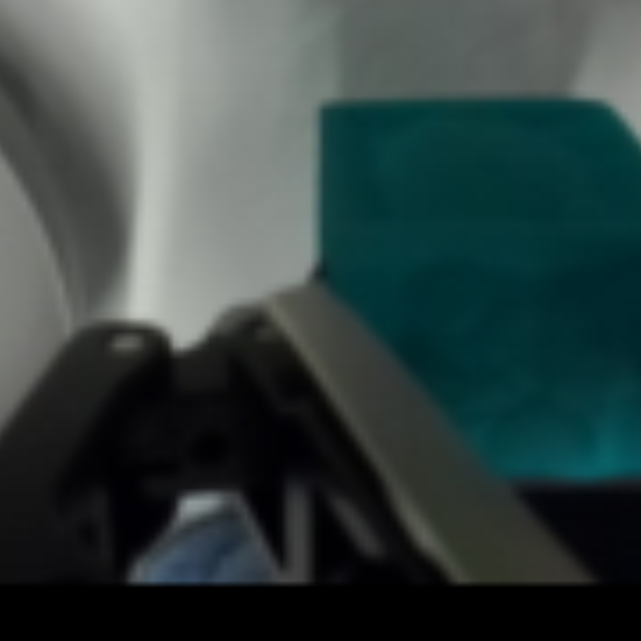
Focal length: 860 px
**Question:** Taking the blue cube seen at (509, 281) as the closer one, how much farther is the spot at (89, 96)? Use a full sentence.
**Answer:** Taking the blue cube seen at (509, 281) as the reference, the spot at (89, 96) is farther away by 9.2cm.

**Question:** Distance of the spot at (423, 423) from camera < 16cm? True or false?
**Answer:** true

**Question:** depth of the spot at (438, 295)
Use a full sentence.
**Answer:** The depth at the spot at (438, 295) is 12.0cm.

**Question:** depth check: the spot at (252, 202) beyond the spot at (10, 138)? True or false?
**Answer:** true

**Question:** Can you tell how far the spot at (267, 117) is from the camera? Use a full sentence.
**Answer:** The z-distance from the camera to the spot at (267, 117) is 21.6cm.

